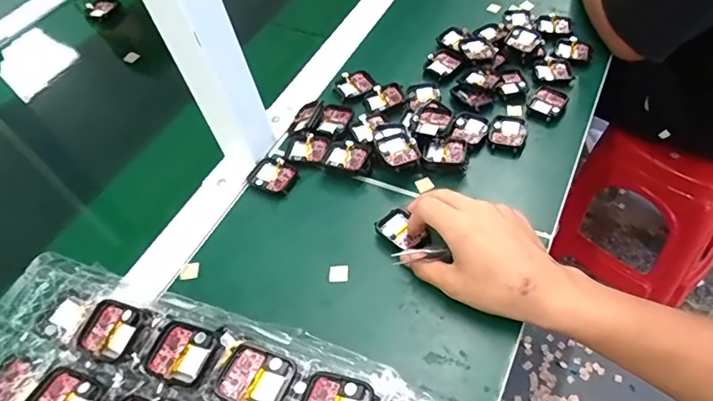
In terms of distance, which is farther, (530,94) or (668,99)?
(668,99)

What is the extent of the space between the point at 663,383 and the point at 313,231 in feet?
1.05

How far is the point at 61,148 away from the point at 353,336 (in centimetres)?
64.1

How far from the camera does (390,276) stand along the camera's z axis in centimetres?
43.5

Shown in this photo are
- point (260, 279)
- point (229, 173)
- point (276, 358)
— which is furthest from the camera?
point (229, 173)

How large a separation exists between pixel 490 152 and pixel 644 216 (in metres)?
0.99

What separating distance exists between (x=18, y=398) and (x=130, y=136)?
0.58m

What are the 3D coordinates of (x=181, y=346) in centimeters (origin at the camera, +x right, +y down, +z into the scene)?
(-11.2, 9.6, 34.1)

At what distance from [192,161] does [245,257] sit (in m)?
0.51

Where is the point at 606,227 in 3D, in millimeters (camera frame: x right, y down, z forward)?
(677, 71, 1278)

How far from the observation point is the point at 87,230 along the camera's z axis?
100.4 cm

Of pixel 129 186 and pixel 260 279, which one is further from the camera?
pixel 129 186

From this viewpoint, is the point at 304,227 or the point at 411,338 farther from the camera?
the point at 304,227

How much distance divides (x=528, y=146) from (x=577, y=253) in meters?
0.76

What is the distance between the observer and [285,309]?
427 millimetres

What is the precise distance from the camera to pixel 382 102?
56.3cm

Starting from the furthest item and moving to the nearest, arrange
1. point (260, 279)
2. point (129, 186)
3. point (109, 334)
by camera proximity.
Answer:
point (129, 186) > point (260, 279) > point (109, 334)

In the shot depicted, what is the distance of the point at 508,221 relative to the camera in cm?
39.2

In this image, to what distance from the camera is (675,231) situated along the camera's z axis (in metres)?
0.92

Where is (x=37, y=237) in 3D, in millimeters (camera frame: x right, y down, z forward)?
(-565, 70, 989)

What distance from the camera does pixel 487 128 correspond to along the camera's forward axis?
522 mm

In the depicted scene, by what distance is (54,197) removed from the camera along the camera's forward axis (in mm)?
974

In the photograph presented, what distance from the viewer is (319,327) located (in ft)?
1.36
